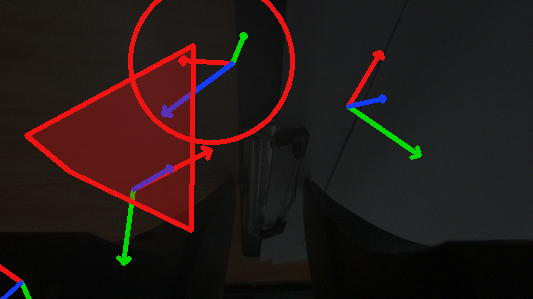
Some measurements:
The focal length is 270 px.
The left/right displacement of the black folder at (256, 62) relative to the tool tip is 4 mm to the left.
